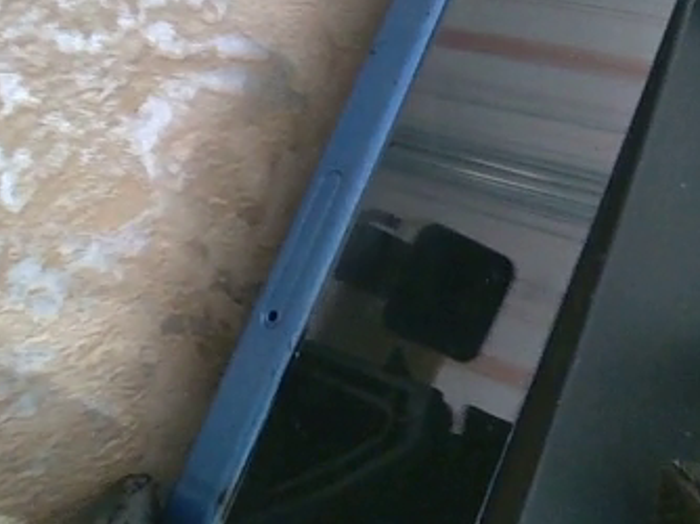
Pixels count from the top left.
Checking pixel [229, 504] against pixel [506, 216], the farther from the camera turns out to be pixel [506, 216].
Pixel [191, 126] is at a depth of 9.3 cm.
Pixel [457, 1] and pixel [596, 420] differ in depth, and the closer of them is pixel [457, 1].
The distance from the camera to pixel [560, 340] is 16.4 cm.
